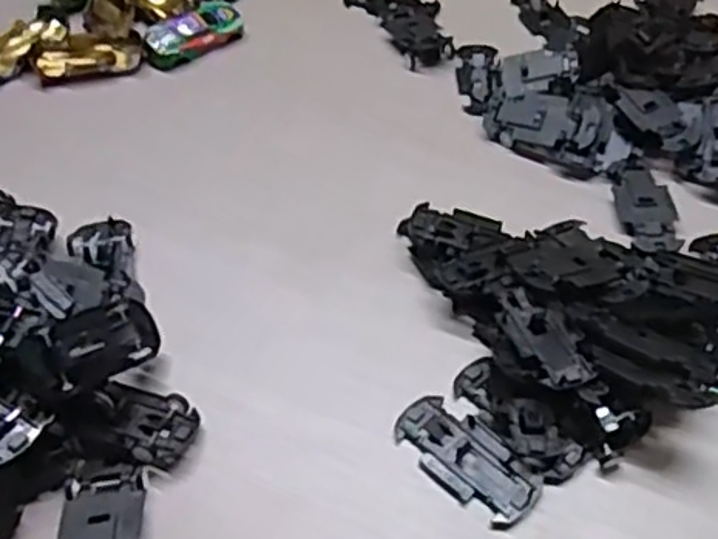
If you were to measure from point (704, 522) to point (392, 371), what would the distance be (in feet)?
0.470

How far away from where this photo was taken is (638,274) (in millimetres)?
401

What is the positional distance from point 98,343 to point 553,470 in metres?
0.192

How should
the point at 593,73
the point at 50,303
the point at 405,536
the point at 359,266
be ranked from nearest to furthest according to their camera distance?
1. the point at 405,536
2. the point at 50,303
3. the point at 359,266
4. the point at 593,73

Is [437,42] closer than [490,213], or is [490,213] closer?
[490,213]

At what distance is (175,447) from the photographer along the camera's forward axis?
1.208 ft

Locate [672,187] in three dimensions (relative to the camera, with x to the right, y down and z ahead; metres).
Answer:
(0.166, -0.043, 0.452)

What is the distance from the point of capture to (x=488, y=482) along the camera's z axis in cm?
35.2

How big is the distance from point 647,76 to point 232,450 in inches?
11.95

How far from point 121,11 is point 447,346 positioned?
338mm

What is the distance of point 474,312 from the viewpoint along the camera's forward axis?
1.345 ft

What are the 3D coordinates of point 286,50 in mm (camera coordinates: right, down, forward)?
(-46, -139, 557)

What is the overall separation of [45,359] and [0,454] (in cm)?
3.9

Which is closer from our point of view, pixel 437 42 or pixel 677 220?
pixel 677 220

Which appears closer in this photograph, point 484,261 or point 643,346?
point 643,346

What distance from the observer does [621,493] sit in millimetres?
349

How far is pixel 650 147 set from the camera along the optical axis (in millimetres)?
469

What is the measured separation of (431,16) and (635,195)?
205mm

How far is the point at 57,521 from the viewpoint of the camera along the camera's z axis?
1.141 feet

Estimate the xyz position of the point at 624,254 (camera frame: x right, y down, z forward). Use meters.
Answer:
(0.128, -0.007, 0.412)

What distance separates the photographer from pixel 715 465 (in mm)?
353

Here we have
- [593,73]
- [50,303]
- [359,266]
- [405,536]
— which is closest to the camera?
[405,536]

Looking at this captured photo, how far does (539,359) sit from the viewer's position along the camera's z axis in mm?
361
